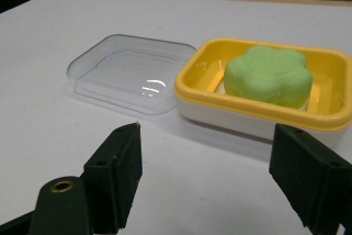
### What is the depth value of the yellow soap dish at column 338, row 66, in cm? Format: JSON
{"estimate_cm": 19.5}

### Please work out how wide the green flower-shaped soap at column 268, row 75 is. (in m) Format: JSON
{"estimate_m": 0.062}

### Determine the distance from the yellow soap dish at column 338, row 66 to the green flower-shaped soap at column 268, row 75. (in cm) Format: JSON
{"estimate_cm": 7.4}

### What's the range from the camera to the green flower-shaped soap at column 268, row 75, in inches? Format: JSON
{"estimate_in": 6.6}

